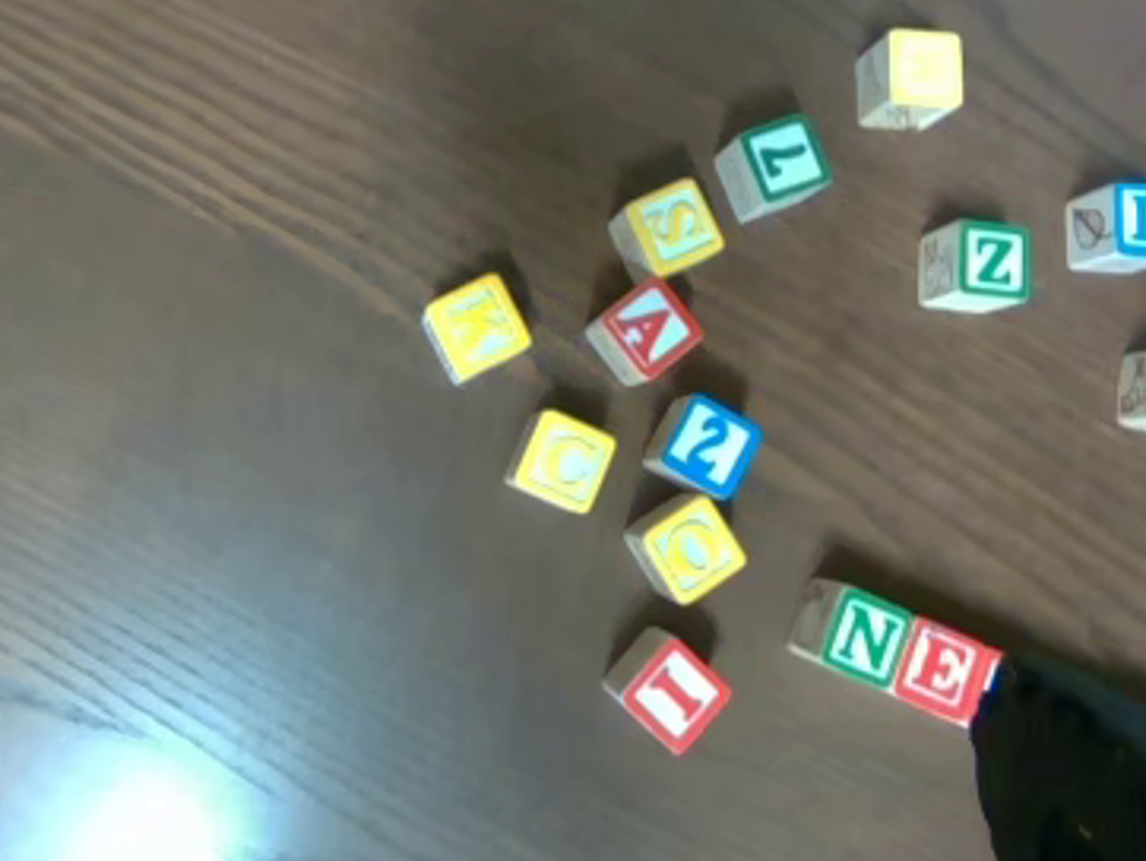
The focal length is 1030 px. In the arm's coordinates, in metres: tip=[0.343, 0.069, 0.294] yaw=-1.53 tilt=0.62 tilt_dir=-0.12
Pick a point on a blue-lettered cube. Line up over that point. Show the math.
Blue-lettered cube: pixel (1131, 219)
Where the gripper would land: (373, 555)
Gap right in the picture ≈ 0.297 m
Gap up in the picture ≈ 0.136 m
Picture right, in the arm's axes = (cos(yaw), sin(yaw)) = (cos(-1.53), sin(-1.53)) = (0.041, -0.999)
Picture up, in the arm's axes = (-sin(yaw), cos(yaw)) = (0.999, 0.041)
Move = gap right · picture right + gap up · picture up = 0.297 · (0.041, -0.999) + 0.136 · (0.999, 0.041) = (0.148, -0.291) m
Target = tip + move = (0.343, 0.069) + (0.148, -0.291) = (0.491, -0.222) m
Distance to move = √(0.148² + (-0.291)²) = 0.326 m
Lined up to begin with (within 0.02 m)? 0.326 ≥ 0.02, so no
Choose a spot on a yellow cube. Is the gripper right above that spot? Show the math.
Yellow cube: pixel (561, 463)
Where the gripper would land: (373, 555)
Gap right in the picture ≈ 0.065 m
Gap up in the picture ≈ 0.035 m
Picture right, in the arm's axes = (cos(yaw), sin(yaw)) = (cos(-1.53), sin(-1.53)) = (0.041, -0.999)
Picture up, in the arm's axes = (-sin(yaw), cos(yaw)) = (0.999, 0.041)
Move = gap right · picture right + gap up · picture up = 0.065 · (0.041, -0.999) + 0.035 · (0.999, 0.041) = (0.038, -0.064) m
Target = tip + move = (0.343, 0.069) + (0.038, -0.064) = (0.381, 0.005) m
Distance to move = √(0.038² + (-0.064)²) = 0.074 m
Lined up (within 0.02 m)? 0.074 ≥ 0.02, so no
